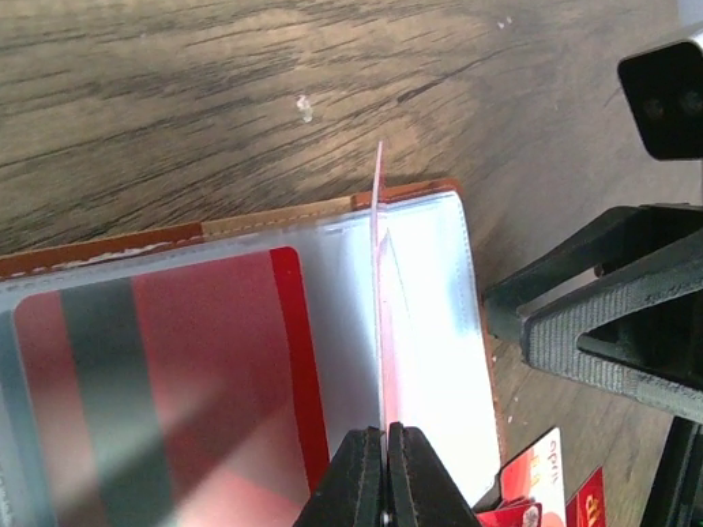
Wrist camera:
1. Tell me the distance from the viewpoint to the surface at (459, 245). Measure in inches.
6.8 inches
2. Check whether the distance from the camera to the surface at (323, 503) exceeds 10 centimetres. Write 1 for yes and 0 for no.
0
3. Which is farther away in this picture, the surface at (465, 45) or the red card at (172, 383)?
the surface at (465, 45)
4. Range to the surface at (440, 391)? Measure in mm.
160 millimetres
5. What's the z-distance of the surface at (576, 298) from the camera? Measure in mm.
154 millimetres
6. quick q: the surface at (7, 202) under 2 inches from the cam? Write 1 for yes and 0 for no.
0
